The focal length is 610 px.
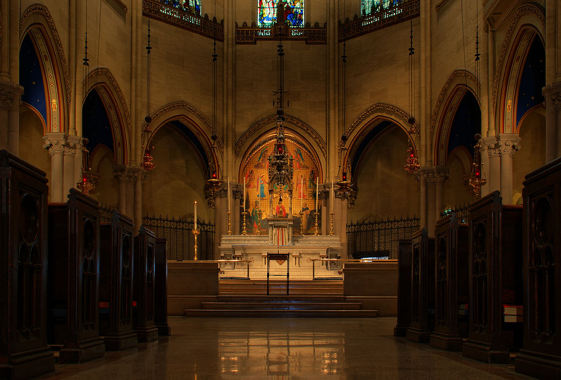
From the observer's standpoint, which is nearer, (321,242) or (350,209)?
(321,242)

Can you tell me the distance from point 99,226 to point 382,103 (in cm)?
1575

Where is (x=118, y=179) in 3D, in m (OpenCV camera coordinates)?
(-4.99, -0.31, 18.88)

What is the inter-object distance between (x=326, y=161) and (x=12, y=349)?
17.6m

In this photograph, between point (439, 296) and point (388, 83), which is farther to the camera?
point (388, 83)

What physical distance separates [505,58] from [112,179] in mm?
13796

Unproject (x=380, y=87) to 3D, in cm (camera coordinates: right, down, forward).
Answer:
(332, -340, 2036)

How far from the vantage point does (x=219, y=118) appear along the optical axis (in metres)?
21.3

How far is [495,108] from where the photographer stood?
15.3m

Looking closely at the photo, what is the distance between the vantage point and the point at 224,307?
11.9 m

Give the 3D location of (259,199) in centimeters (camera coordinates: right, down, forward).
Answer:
(-76, 34, 2202)

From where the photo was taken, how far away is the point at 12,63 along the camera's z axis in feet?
39.6

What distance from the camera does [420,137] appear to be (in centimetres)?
1922

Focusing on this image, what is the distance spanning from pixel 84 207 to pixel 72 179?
10.6m

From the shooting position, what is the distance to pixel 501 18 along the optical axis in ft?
48.7

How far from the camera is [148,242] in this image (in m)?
7.16

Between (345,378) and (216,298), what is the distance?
325 inches

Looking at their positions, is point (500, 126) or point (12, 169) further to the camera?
point (500, 126)

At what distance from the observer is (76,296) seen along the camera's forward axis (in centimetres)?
492

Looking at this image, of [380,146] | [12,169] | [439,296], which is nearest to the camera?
[12,169]

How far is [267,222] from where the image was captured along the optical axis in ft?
71.8

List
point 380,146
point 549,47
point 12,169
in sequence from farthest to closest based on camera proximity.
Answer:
point 380,146, point 549,47, point 12,169

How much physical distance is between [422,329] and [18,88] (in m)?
9.24
